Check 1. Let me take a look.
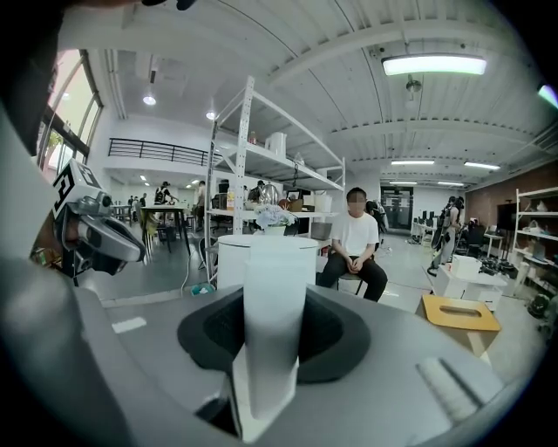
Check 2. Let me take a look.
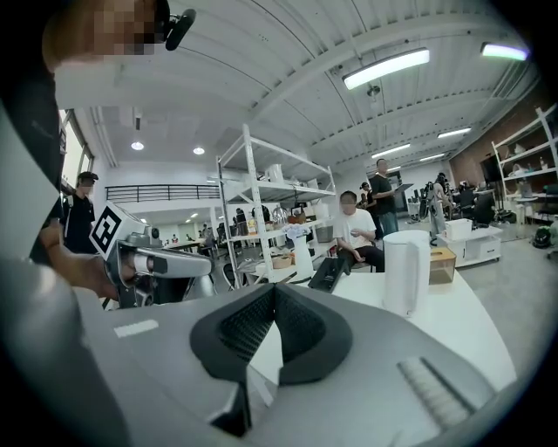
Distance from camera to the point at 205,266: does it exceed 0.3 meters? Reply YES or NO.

NO.

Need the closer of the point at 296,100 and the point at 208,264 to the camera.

point at 208,264

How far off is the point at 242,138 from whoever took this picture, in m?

1.07

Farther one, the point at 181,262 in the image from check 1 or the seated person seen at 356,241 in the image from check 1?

point at 181,262 in the image from check 1

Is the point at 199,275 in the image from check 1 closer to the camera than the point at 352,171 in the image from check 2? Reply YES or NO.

YES.

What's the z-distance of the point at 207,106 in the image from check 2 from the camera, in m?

1.41

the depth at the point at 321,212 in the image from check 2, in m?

1.86

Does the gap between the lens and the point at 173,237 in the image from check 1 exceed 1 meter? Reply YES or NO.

YES.

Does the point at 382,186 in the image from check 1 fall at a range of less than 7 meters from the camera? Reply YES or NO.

YES.

